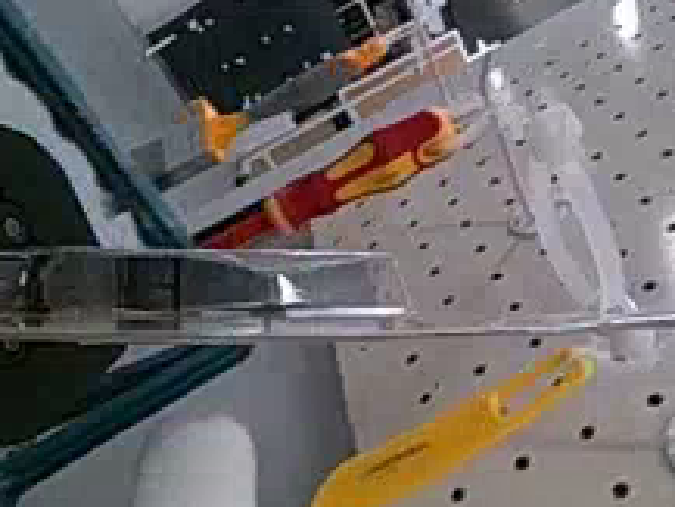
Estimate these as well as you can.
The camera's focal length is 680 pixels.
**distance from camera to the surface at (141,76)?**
Depth: 158.6 inches.

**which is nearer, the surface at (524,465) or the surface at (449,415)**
Should be the surface at (449,415).

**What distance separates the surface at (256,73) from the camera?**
Maybe 171.5 inches.

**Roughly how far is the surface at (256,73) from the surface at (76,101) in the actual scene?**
Around 169.4 inches.

